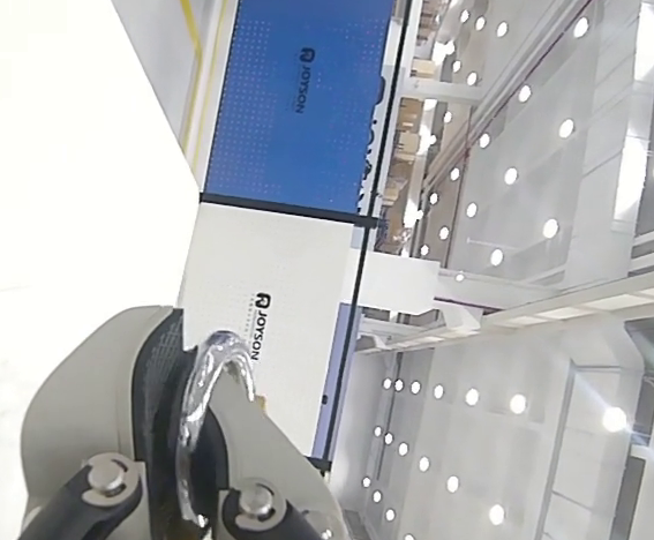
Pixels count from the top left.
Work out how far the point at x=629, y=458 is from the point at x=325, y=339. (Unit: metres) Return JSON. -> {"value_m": 3.174}
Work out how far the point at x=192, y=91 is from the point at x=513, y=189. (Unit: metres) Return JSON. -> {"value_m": 4.163}
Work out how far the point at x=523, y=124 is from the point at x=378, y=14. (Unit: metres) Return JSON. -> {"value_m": 3.372}
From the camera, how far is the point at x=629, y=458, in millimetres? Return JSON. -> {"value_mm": 4911}
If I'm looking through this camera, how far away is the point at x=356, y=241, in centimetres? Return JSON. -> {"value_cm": 337.2}
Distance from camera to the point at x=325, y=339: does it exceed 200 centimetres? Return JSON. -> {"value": true}
